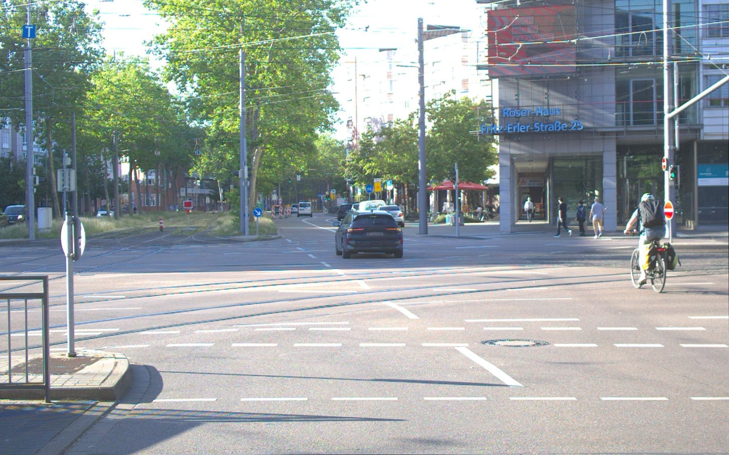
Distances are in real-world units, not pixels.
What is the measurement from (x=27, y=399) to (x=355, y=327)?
6.71 metres

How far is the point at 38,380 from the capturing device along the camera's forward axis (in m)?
10.5

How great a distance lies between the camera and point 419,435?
8.70 meters

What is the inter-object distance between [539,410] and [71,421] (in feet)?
11.3

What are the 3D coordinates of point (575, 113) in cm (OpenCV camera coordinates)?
(1036, -528, 6324)

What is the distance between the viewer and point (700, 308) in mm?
18759

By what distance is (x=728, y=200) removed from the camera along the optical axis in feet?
204

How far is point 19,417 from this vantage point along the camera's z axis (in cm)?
931

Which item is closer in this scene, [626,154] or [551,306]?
[551,306]

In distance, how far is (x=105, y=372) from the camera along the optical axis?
11022 mm

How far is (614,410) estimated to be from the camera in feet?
32.3

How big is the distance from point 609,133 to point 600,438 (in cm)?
5545

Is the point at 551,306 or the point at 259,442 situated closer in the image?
the point at 259,442

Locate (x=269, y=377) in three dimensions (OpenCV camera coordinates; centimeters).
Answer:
(-84, 138, 1172)

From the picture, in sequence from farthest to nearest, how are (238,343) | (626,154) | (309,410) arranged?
1. (626,154)
2. (238,343)
3. (309,410)

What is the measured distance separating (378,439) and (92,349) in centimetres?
651

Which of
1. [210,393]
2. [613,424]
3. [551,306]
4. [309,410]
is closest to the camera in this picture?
[613,424]

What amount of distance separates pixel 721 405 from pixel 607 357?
123 inches

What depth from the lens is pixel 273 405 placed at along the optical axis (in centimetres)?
1003

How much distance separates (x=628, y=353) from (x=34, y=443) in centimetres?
709

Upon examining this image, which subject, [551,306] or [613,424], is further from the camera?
[551,306]

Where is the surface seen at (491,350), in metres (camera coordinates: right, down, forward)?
(1.37, 1.34, 13.77)

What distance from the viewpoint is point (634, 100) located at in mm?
61055
